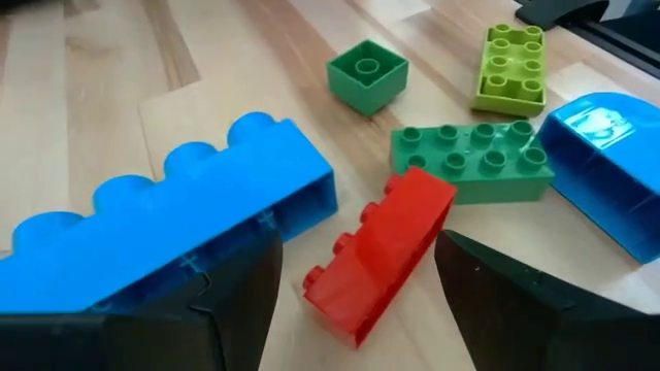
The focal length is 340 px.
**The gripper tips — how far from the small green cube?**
It's 0.108 m.

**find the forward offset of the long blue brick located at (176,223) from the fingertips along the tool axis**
About 0.015 m.

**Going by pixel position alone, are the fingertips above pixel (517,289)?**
Yes.

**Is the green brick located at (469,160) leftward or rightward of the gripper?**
Should be right.

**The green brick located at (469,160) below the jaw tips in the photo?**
No.

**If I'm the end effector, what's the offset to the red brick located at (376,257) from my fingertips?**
Go 0.005 m right, 0.005 m down and 0.002 m forward.

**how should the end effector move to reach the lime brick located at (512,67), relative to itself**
It's 0.085 m right, 0.056 m up and 0.092 m forward.

